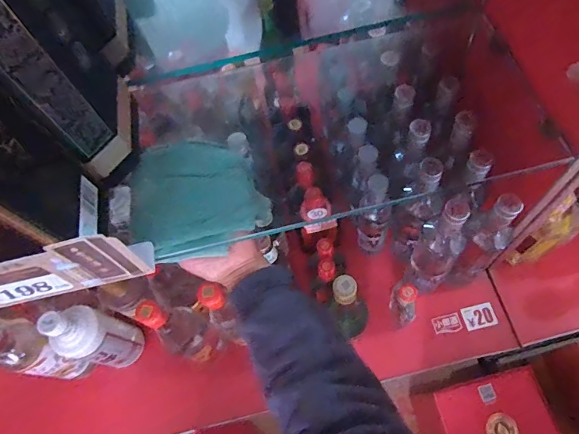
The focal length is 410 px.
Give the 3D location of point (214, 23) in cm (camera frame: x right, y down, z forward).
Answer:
(-14.7, -38.3, 82.0)

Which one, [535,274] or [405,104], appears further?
[535,274]

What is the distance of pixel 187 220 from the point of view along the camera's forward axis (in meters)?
0.453

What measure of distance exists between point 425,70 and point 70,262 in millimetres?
552

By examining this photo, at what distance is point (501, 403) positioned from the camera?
56.2 centimetres

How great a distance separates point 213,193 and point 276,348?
18.7 cm

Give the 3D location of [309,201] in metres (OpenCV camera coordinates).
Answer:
(0.034, -0.025, 0.664)

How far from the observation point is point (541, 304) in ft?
2.411

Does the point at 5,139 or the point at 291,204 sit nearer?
the point at 5,139

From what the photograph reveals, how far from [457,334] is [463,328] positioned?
0.046 ft

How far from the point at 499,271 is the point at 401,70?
418mm

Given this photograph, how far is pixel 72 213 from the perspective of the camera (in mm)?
378

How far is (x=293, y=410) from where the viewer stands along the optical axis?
352mm

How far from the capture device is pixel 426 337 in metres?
0.713

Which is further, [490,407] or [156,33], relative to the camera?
[156,33]

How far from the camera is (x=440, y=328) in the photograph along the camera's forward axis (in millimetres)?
719

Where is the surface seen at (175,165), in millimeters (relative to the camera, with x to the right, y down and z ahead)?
(-130, -60, 478)

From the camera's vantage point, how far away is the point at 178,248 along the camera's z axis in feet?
1.464

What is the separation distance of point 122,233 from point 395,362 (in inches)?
19.72

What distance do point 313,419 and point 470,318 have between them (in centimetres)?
49.7

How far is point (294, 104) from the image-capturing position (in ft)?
2.470

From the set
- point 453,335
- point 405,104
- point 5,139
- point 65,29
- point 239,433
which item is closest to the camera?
point 5,139

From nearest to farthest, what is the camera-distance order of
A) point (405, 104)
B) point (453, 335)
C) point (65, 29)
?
point (65, 29)
point (405, 104)
point (453, 335)
